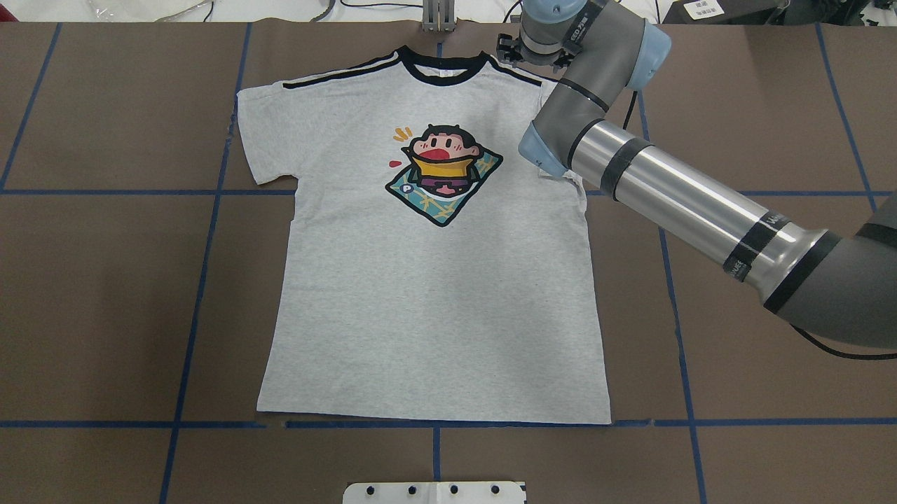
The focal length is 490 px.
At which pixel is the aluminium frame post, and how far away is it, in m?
(438, 15), 0.992 m
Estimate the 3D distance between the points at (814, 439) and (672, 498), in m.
0.248
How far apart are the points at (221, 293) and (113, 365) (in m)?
0.194
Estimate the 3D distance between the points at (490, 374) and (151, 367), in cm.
54.4
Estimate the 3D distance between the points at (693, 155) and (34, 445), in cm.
120.3
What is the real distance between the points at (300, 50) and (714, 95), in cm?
84.6
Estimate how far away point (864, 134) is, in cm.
95.5
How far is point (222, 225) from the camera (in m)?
0.867
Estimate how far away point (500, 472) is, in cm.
73.4
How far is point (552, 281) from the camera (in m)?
0.840
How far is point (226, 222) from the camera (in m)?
0.871
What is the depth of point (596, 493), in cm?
72.8
